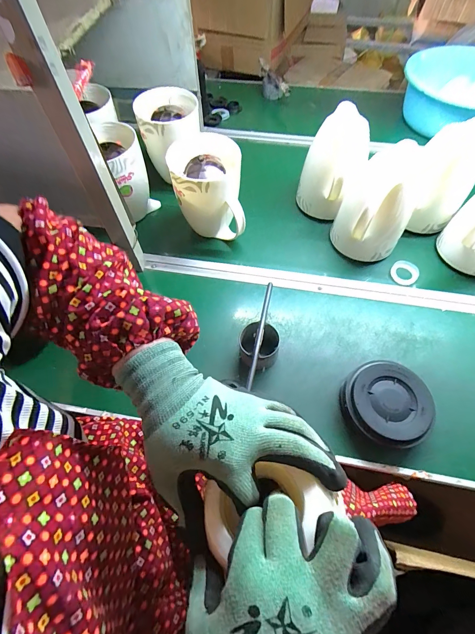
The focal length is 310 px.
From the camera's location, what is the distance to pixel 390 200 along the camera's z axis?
0.583 m

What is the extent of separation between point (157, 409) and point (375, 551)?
0.177m

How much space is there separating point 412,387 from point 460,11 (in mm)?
2369

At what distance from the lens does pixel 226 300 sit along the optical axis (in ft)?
2.158

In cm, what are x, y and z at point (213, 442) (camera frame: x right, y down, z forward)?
(-1.8, 9.2, 22.3)

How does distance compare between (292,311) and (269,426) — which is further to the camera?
(292,311)

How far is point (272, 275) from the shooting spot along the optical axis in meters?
0.684

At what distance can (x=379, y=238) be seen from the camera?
65.6 cm

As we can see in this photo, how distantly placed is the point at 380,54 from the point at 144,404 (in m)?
2.631

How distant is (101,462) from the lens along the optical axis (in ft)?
0.910

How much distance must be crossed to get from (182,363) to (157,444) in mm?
71

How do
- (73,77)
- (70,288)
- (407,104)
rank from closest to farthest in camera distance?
(70,288)
(73,77)
(407,104)

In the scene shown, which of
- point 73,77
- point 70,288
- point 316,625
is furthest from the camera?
point 73,77

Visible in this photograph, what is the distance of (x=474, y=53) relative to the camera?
0.914 metres

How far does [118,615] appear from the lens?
0.258 m

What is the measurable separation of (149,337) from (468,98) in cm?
136.9

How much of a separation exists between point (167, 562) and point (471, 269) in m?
0.778

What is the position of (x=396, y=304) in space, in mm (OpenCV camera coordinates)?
(341, -26, 657)

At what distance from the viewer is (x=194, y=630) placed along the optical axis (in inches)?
7.35

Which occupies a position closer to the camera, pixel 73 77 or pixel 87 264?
pixel 87 264

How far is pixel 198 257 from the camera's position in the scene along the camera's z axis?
701 mm

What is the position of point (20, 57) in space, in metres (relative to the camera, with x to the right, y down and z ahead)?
(-0.245, -0.294, 0.346)

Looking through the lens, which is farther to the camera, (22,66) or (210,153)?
(210,153)
